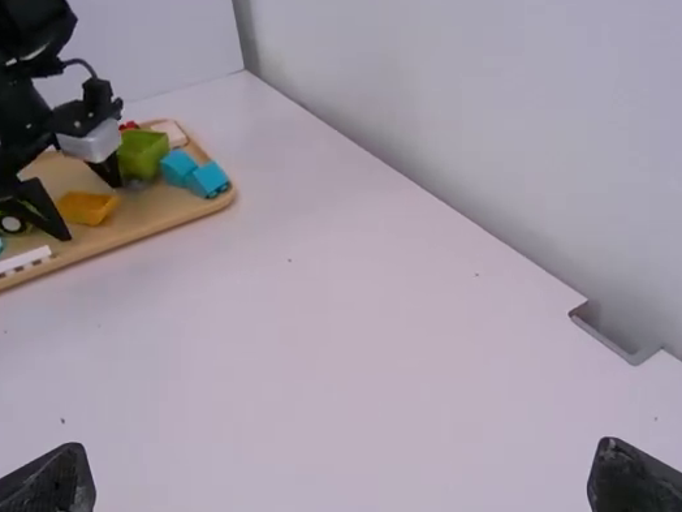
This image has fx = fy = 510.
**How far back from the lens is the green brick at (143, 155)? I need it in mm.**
The green brick at (143, 155) sits about 588 millimeters away.

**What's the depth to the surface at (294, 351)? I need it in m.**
Looks like 0.40 meters.

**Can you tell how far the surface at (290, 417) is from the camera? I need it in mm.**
353 millimeters from the camera.

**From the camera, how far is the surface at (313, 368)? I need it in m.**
Roughly 0.39 meters from the viewpoint.

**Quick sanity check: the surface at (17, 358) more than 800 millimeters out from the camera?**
No.

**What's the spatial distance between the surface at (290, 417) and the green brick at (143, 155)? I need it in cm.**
About 38 centimeters, straight-line.

